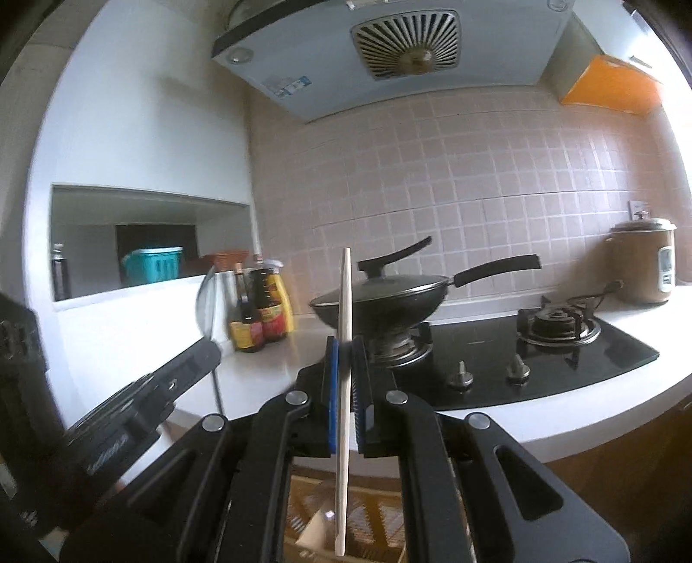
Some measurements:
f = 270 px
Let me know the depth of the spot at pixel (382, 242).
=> It's roughly 83.9 cm from the lens.
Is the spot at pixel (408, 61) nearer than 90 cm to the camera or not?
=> yep
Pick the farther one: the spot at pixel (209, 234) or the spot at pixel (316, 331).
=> The spot at pixel (209, 234) is more distant.
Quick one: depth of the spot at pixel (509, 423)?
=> Depth: 25.5 cm.
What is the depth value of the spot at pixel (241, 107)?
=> The depth is 89.0 cm.
